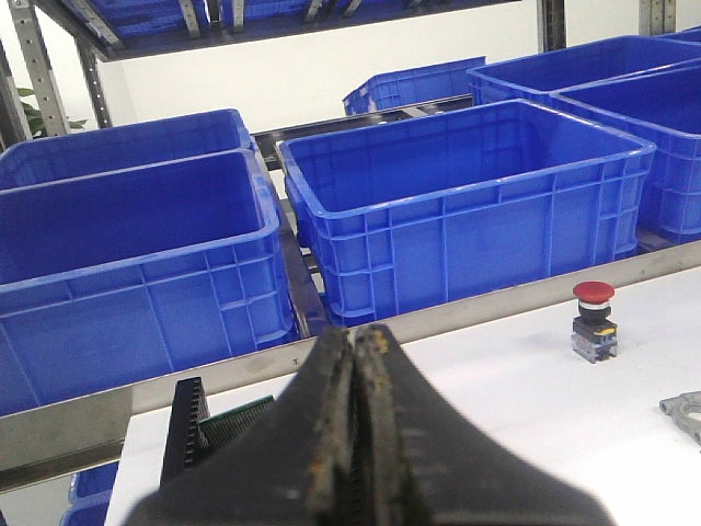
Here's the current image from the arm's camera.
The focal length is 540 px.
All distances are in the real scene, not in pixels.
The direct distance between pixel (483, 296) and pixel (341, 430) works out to 0.604 m.
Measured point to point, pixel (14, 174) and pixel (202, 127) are 0.355 m apart.
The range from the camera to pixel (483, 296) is 0.667 m.
